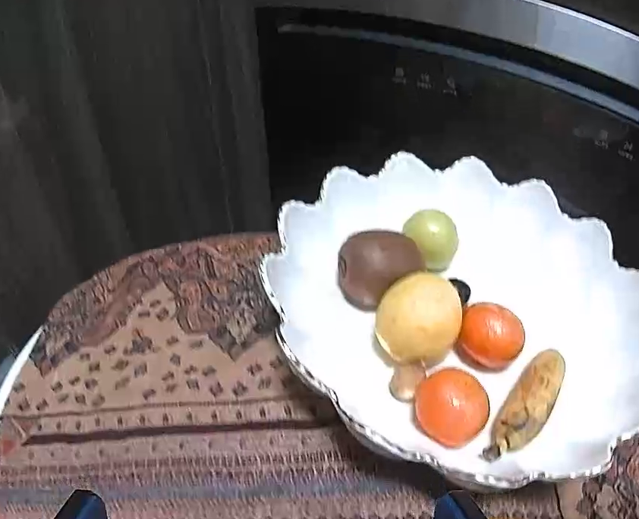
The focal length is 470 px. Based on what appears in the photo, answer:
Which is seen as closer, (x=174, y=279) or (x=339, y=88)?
(x=174, y=279)

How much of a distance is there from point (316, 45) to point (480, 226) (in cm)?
27.3

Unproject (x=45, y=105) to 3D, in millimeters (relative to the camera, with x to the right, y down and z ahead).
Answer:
(-229, -149, 345)

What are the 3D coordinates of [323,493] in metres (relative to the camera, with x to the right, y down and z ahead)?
(0.004, 0.133, 0.244)

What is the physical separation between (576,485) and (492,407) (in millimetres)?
79

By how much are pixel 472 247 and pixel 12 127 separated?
0.399 m

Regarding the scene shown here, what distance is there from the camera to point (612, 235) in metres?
0.450

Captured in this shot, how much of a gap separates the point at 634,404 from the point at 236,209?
569 millimetres

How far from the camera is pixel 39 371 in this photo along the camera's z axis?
0.977ft

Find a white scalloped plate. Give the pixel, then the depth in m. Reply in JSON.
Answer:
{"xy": [579, 278], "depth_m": 0.341}

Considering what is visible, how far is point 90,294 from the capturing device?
1.192 ft

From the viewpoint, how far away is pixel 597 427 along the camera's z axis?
23.7cm

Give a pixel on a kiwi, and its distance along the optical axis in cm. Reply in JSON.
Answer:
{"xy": [376, 266], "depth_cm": 31.8}

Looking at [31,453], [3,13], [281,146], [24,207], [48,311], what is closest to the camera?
[31,453]

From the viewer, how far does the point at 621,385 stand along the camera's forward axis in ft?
0.853

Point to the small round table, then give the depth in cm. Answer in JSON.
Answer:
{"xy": [199, 430], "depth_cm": 27.2}

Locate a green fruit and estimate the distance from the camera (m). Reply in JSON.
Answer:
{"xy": [431, 237], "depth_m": 0.358}

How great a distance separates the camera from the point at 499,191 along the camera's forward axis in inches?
15.19

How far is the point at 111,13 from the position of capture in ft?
1.228

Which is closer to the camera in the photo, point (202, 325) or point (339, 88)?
point (202, 325)

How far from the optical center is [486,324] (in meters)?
0.290

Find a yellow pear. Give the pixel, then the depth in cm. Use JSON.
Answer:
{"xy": [419, 317], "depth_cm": 27.8}
